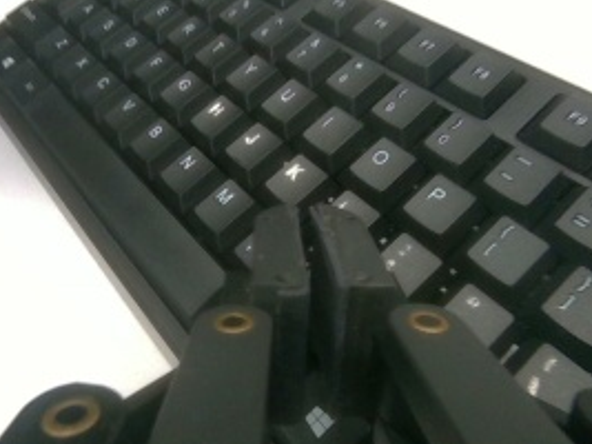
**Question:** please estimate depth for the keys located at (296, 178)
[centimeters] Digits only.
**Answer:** 13.5

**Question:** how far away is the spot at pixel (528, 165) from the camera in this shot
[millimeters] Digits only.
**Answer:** 124

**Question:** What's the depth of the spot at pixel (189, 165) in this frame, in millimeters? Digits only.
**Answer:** 145

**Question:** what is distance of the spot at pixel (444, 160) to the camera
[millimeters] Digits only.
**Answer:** 130

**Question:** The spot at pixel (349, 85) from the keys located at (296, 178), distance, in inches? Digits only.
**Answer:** 1.4

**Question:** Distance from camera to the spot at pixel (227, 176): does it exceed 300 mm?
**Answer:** no

